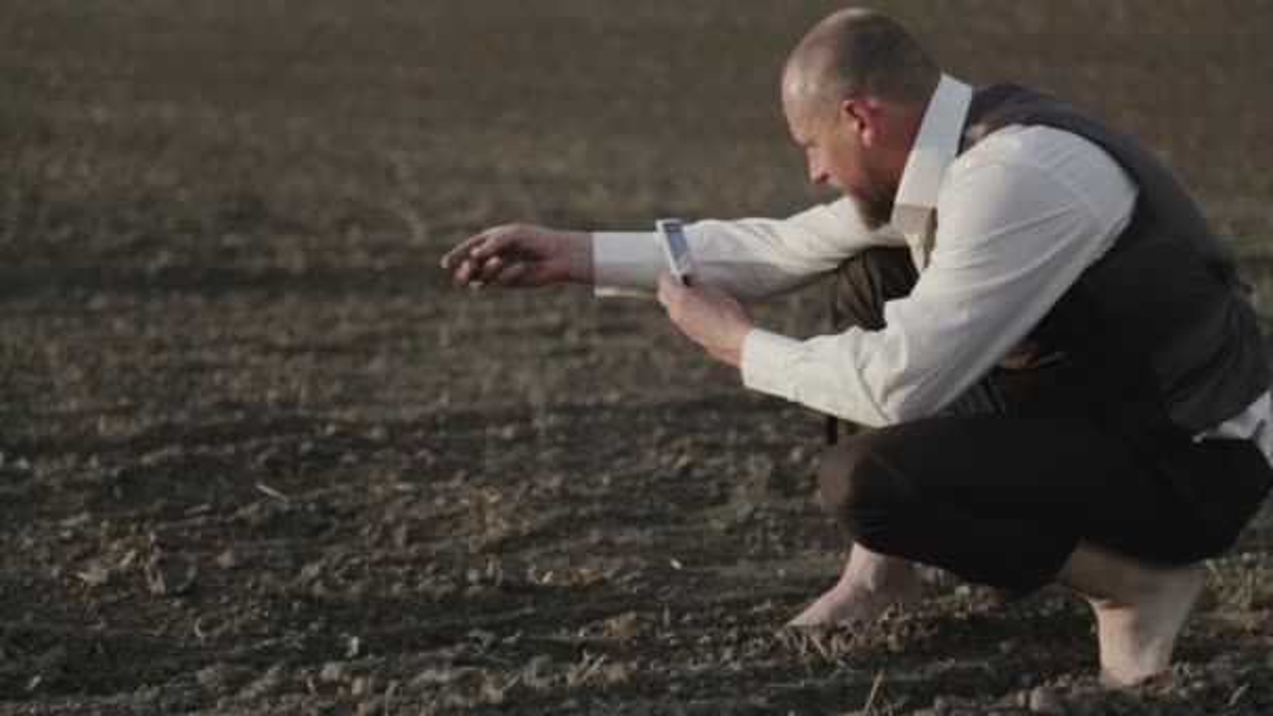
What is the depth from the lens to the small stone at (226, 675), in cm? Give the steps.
Edge pixels: (195, 675), (249, 675)
Physical span across the view ≈ 11.5 cm
Span in the image = 249 - 195 = 54 px
Focal length ≈ 2010 px
Distance from the camera = focal length · physical span / span in the image = 2010 · 11.5 / 54 = 428.1 cm
